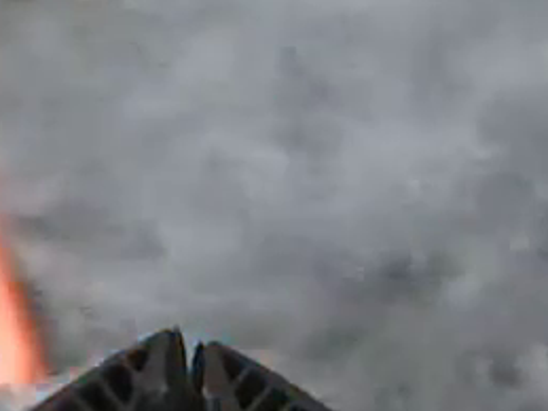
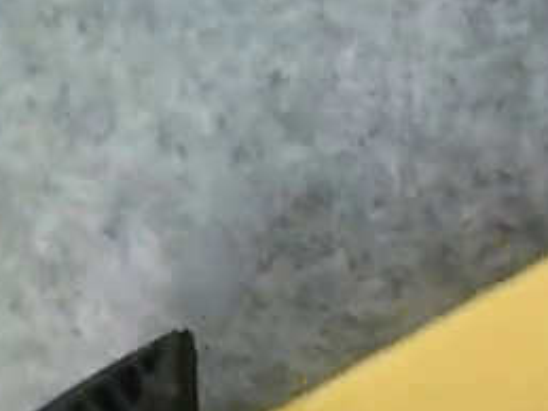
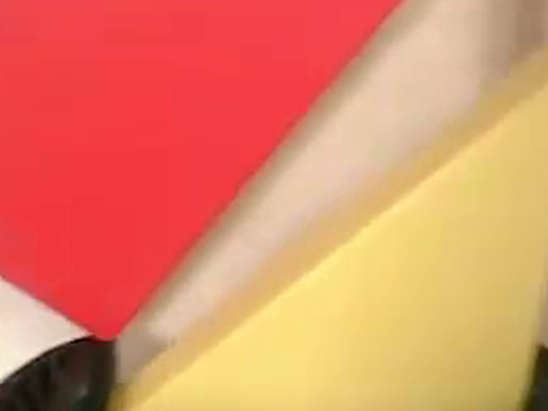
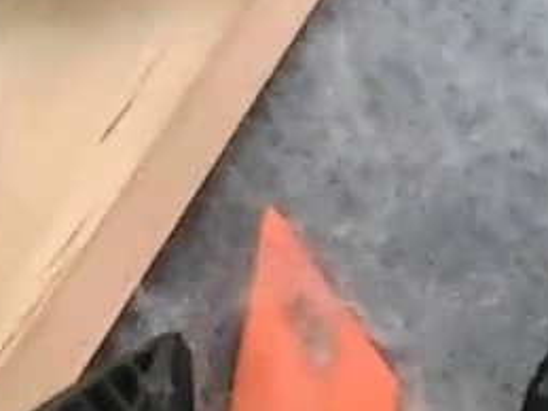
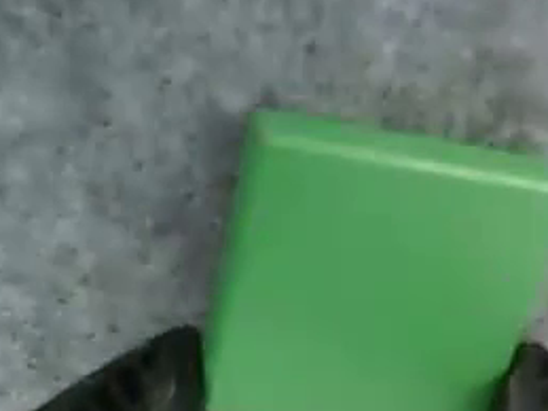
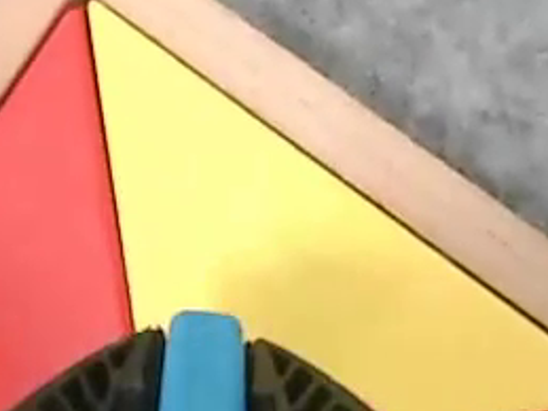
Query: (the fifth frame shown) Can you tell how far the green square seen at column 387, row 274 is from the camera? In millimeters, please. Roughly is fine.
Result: 104
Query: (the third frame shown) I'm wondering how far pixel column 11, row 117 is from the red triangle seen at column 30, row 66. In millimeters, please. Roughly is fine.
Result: 6
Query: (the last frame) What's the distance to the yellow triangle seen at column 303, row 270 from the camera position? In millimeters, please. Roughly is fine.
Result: 140
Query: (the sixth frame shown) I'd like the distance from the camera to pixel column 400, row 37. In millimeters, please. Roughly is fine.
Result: 147
